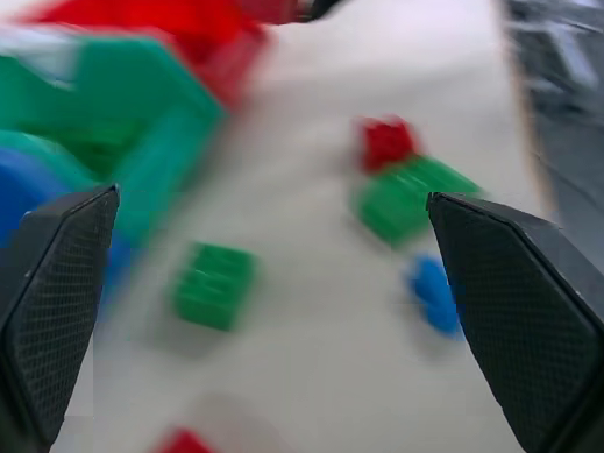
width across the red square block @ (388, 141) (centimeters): 3.4
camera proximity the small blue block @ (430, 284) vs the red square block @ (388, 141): small blue block
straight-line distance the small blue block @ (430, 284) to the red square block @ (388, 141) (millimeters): 109
